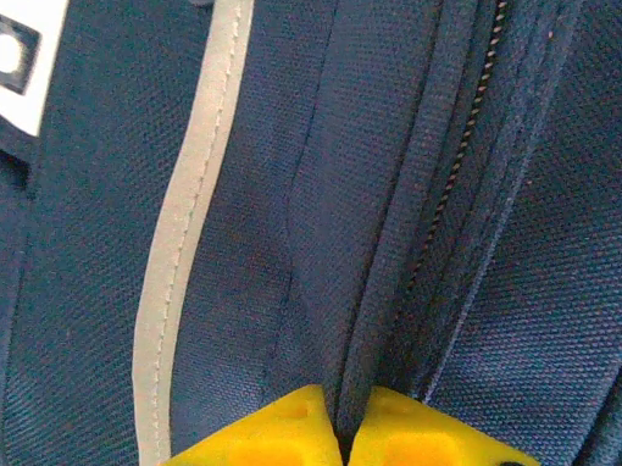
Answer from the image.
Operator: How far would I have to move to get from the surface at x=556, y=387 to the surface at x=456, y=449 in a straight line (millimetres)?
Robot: approx. 35 millimetres
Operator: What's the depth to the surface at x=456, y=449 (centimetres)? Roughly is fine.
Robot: approx. 7 centimetres
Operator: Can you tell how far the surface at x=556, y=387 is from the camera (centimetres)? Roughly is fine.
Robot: approx. 9 centimetres
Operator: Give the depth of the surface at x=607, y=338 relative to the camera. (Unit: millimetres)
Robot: approx. 85 millimetres
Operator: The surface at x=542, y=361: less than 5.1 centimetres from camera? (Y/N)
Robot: N
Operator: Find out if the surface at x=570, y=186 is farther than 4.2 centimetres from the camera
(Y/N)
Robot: Y
